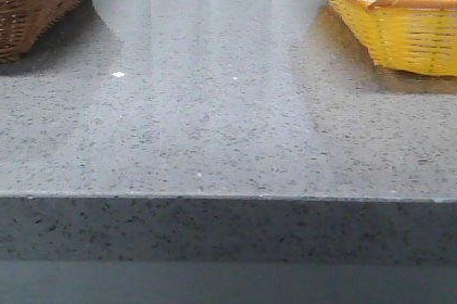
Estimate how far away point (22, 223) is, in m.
0.26
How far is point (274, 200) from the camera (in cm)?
25.1
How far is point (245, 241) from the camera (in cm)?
25.9
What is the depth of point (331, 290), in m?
0.29
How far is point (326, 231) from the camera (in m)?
0.26
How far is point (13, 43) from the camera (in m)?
0.41
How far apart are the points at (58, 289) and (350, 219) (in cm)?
16.4
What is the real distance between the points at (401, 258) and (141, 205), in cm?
12.9
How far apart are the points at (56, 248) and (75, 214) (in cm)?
2.3
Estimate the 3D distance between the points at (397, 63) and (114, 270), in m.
0.23
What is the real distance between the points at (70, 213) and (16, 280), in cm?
7.3
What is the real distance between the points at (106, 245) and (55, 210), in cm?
3.1
